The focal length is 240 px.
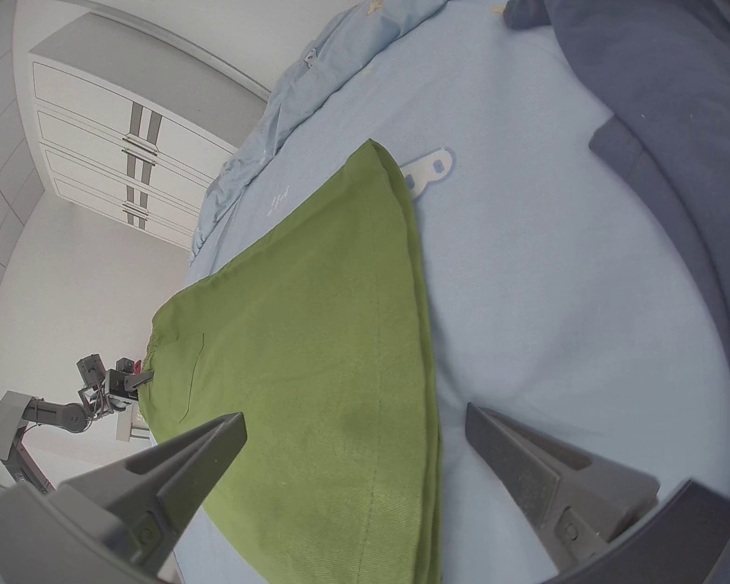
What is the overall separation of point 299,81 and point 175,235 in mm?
2185

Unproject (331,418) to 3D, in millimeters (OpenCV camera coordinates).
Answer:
(-15, 58, 102)

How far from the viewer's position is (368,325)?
0.372 feet

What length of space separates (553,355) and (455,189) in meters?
0.086

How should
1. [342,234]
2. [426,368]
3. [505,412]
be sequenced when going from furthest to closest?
[342,234]
[426,368]
[505,412]

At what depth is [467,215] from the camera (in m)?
0.103

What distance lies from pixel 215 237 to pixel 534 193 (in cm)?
82.0

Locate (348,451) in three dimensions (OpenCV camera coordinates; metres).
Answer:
(-0.006, 0.067, 0.090)

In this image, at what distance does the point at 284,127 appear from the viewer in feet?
1.364

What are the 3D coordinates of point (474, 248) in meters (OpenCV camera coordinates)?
(0.046, -0.018, 0.096)

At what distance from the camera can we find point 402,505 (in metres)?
0.069

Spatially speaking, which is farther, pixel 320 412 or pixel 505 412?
pixel 320 412

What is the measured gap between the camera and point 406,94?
179 millimetres

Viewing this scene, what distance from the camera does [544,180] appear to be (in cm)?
8.2

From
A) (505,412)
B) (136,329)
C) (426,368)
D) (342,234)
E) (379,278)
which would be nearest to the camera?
(505,412)

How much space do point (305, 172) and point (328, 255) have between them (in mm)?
186

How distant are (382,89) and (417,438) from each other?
0.306 m

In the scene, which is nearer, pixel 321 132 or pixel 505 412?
pixel 505 412

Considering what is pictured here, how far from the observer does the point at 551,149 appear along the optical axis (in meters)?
0.082

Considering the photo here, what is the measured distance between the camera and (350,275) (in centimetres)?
13.2

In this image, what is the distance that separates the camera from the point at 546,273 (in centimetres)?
7.4

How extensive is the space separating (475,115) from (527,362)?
13.5 cm

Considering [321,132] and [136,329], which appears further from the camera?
[136,329]
